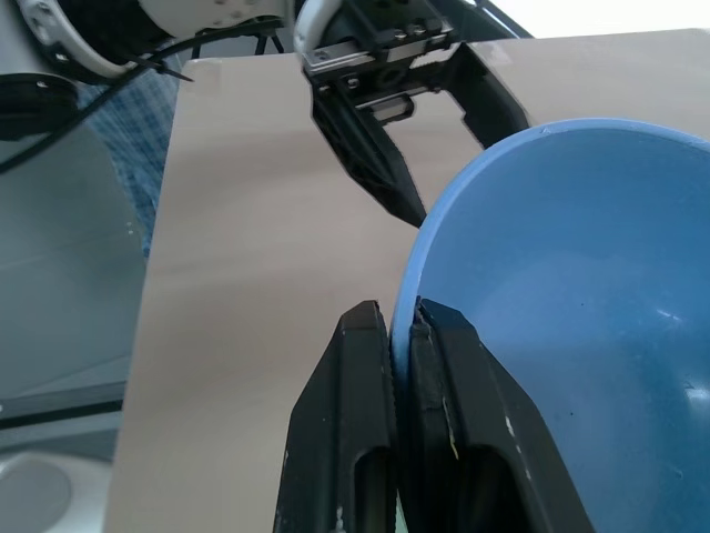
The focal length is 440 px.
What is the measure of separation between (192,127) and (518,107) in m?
0.332

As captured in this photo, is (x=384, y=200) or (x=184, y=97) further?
(x=184, y=97)

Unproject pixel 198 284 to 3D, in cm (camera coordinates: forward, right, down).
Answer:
(31.2, -10.8, 1.3)

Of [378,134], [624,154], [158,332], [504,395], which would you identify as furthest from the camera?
[158,332]

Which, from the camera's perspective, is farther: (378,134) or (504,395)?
(378,134)

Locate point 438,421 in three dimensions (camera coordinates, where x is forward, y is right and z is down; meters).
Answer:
(0.063, 0.013, 0.022)

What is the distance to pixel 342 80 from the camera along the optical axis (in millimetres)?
180

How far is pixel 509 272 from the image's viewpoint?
0.128m

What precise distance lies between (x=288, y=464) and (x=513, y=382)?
36 millimetres

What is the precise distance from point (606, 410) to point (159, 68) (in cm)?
27.4

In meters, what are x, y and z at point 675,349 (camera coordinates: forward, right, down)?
(0.136, 0.102, 0.026)

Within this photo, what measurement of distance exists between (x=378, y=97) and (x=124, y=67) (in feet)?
0.495

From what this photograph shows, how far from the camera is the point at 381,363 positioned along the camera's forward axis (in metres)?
0.069

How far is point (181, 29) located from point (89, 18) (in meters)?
0.045

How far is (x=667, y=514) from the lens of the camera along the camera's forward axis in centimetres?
12.2

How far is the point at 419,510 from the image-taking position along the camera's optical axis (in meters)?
0.066

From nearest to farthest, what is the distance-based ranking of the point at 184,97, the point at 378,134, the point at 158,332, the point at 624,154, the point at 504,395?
1. the point at 504,395
2. the point at 624,154
3. the point at 378,134
4. the point at 158,332
5. the point at 184,97

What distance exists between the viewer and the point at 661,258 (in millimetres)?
133

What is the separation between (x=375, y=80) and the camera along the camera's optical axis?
0.624 feet

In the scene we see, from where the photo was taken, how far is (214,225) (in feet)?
1.138

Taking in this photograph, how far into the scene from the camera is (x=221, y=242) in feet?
1.103

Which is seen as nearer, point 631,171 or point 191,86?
point 631,171

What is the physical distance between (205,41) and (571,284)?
223mm
